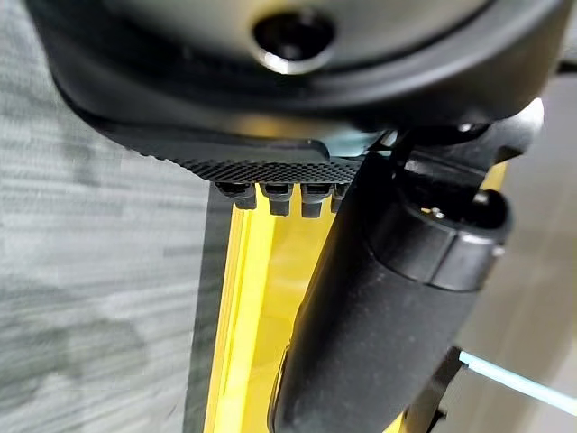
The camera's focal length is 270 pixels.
### Tell me: the spot at pixel [333, 143] or the spot at pixel [340, 402], which is nearer the camera? Answer in a sentence.
The closer one is the spot at pixel [333, 143].

### Depth estimate for the spot at pixel [31, 64], please. [m] Tell me briefly.
0.446 m.

### What's the range from the camera to the spot at pixel [339, 161]? [m] Tell me briefly.
Around 0.084 m.

### Judging by depth only, is the spot at pixel [390, 410] nearer to the viewer than the spot at pixel [84, 353]?
Yep

### What's the range from the camera to the spot at pixel [182, 404]? [m] Answer in a sentence.
It's about 0.866 m away.

